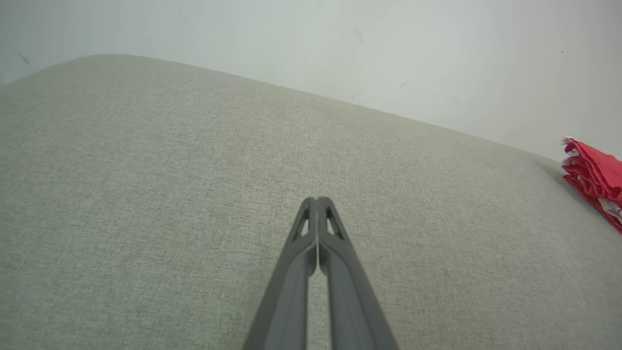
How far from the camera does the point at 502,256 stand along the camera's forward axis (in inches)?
8.07

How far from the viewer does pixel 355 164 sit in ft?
0.821

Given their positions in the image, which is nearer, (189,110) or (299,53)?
(189,110)

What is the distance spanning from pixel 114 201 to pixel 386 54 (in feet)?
2.072

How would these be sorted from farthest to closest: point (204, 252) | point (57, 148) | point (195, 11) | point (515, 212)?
point (195, 11)
point (515, 212)
point (57, 148)
point (204, 252)

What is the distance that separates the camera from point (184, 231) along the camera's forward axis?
0.521 feet

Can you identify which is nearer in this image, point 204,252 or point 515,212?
point 204,252

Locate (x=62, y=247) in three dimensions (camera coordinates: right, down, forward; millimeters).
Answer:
(-145, 47, 136)

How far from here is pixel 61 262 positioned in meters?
0.130

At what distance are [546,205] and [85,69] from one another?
626 millimetres

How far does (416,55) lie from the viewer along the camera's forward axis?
60.2 cm

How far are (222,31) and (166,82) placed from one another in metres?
0.346

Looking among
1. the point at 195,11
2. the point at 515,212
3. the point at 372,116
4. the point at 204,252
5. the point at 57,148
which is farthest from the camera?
the point at 195,11

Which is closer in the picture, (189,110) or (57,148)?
(57,148)

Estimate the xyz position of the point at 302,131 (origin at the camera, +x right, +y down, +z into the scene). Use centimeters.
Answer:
(-0.6, -4.3, 27.8)

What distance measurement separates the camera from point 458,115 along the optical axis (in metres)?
0.707

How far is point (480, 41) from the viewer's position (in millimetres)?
576

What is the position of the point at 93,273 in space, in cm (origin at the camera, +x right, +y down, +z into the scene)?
(-12.0, 5.9, 13.0)

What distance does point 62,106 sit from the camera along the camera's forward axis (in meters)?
0.231

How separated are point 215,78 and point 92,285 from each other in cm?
30.4

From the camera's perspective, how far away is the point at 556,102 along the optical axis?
0.668m

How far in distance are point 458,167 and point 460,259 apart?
0.149 m

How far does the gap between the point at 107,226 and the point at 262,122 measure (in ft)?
0.556
